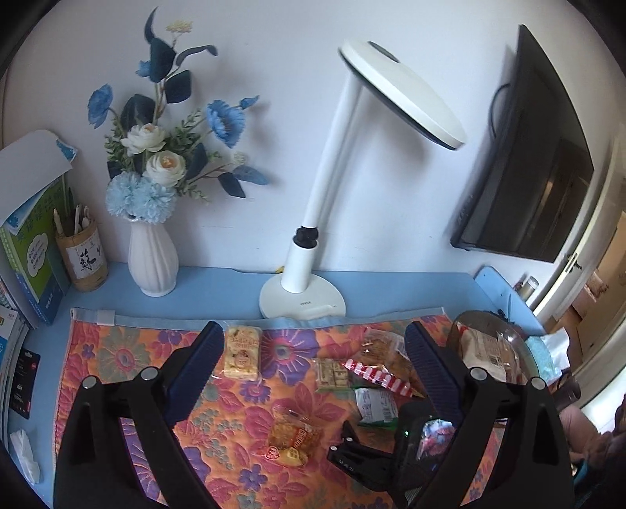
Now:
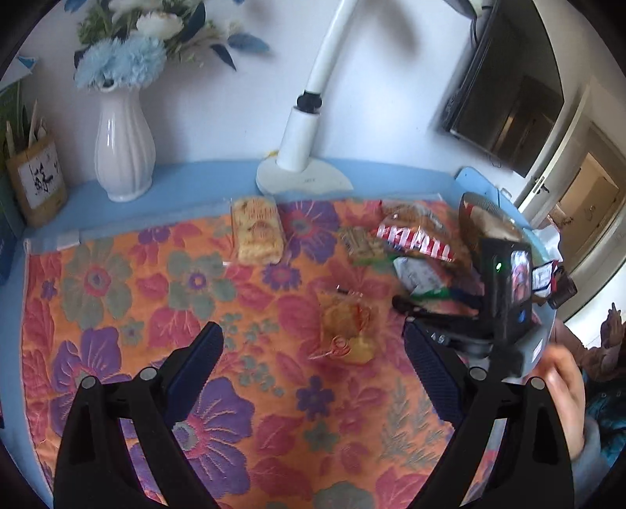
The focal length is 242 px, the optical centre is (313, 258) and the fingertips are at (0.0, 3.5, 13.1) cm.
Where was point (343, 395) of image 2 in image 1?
[273, 482]
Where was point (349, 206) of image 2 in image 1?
[331, 335]
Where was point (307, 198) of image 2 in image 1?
[293, 327]
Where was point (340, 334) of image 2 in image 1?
[275, 445]
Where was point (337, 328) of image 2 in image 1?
[276, 440]
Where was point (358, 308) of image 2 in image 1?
[297, 430]
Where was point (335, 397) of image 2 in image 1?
[267, 481]
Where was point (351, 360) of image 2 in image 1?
[281, 462]
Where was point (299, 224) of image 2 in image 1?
[281, 349]
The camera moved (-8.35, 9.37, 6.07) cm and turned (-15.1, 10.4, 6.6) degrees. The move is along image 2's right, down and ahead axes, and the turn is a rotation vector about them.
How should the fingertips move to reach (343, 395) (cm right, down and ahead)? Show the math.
Same point in image 1: (273, 482)
Lens distortion: too large to triangulate
Depth by eye ≈ 18.0 cm
Right of the camera ≈ 2.6 cm
Down from the camera ≈ 11.5 cm
From the fingertips = (right, down, depth) − fingertips = (2.6, 11.5, 18.0) − (0.0, 3.5, 13.1) = (2.6, 8.0, 4.9) cm
Between the fingers? no
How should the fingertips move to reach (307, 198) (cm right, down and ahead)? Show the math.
Same point in image 1: (293, 327)
Lens distortion: small
Without the rotation = (293, 327) rotated by (15.1, -10.4, -6.6) degrees = (254, 267)
Parallax in y = 267 − 198 = 69 px
Pixels from centre = 267 − 258 = 9 px
Depth = (focal length × move down − pixels from centre × move ahead) / parallax = (242 × 9.37 − 9 × 6.07) / 69 = (2267.54 − 54.63) / 69 = 2212.91 / 69 = 32.1 cm
Right of the camera = (x − centre x) × depth / focal length = (307 − 313) × 32.1 / 242 = -0.8 cm
Down from the camera = (y − centre y) × depth / focal length = (198 − 258) × 32.1 / 242 = -8.0 cm
From the fingertips = (right, down, depth) − fingertips = (-0.8, -8.0, 32.1) − (0.0, 3.5, 13.1) = (-0.8, -11.5, 19.0) cm
Between the fingers? no
